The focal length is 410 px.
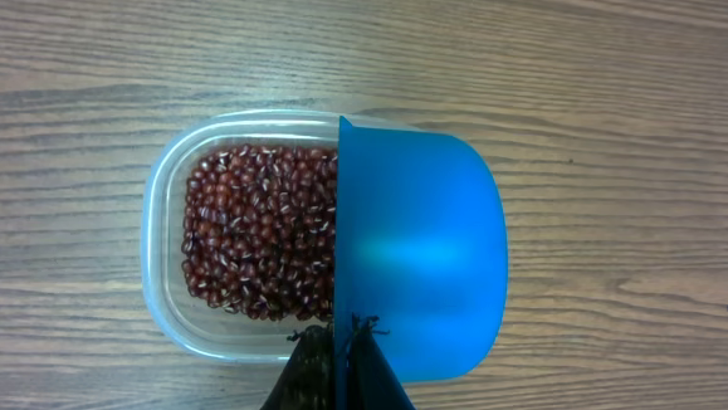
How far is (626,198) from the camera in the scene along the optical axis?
0.321 m

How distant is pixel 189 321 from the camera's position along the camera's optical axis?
19.0cm

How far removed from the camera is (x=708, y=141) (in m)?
0.337

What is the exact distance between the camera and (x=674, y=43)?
0.324 metres

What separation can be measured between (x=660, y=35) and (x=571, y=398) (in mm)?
289

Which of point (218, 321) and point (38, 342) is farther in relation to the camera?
point (38, 342)

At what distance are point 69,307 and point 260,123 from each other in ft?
0.548

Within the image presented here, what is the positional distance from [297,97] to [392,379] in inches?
8.58

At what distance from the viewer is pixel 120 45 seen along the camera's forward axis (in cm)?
23.2

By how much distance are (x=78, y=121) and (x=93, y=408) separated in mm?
172

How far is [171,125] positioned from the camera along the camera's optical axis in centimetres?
24.1

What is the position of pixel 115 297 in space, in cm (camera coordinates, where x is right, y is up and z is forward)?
(-15.0, -5.6, 23.9)

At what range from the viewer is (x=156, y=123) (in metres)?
0.239

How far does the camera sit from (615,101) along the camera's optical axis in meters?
0.314

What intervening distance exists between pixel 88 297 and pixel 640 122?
40.5cm

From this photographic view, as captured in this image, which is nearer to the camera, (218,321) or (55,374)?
(218,321)

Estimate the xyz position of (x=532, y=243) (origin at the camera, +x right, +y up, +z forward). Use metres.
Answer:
(0.123, -0.028, 0.304)

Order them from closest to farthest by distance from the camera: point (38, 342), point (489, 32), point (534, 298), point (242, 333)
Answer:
1. point (242, 333)
2. point (38, 342)
3. point (489, 32)
4. point (534, 298)

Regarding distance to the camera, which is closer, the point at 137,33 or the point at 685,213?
the point at 137,33

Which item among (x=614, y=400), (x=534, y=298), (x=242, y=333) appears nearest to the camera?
(x=242, y=333)

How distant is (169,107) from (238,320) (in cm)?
13.3

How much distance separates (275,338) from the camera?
0.668 ft

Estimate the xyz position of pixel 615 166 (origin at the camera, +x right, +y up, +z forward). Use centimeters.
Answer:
(19.2, 2.9, 31.7)
